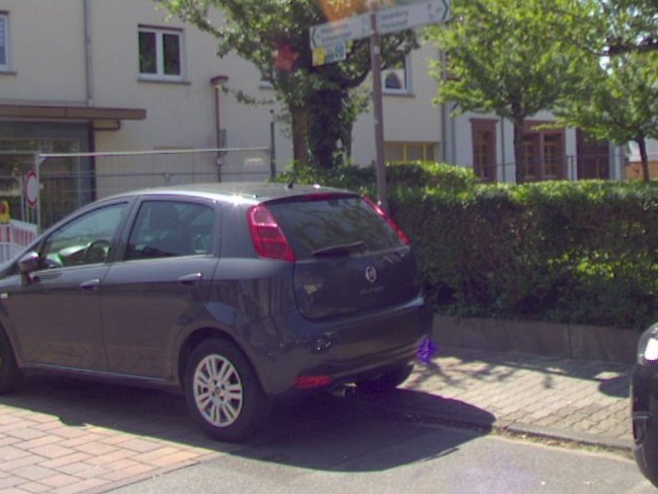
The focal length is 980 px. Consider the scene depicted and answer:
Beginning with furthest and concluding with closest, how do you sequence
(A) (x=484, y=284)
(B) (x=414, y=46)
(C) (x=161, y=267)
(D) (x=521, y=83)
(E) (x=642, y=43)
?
(D) (x=521, y=83)
(B) (x=414, y=46)
(A) (x=484, y=284)
(E) (x=642, y=43)
(C) (x=161, y=267)

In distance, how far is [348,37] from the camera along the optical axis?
870cm

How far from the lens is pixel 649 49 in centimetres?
801

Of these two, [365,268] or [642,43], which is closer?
[365,268]

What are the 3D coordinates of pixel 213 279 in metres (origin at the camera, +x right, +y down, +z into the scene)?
(-0.67, 0.18, 5.76)

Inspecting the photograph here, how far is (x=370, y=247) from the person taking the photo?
5.96 meters

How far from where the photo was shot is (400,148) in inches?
1219

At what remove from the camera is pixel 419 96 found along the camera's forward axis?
102 feet

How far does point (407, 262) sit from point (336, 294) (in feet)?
2.33

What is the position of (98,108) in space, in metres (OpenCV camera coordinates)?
(-5.60, -3.26, 23.81)

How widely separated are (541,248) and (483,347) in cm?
92

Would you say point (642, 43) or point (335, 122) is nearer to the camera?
point (642, 43)

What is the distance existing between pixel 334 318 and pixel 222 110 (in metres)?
21.1

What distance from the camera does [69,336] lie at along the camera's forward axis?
667cm

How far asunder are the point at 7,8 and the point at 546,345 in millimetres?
18211

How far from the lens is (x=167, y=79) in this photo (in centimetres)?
2512

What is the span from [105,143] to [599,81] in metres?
12.6

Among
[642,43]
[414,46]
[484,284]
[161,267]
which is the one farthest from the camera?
[414,46]

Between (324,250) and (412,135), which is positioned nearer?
(324,250)

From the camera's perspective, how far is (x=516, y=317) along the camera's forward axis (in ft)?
25.5

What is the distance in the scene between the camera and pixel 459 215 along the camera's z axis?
7.98 m

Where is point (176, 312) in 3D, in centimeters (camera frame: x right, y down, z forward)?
(-91, 38, 592)

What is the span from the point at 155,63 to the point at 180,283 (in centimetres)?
1990
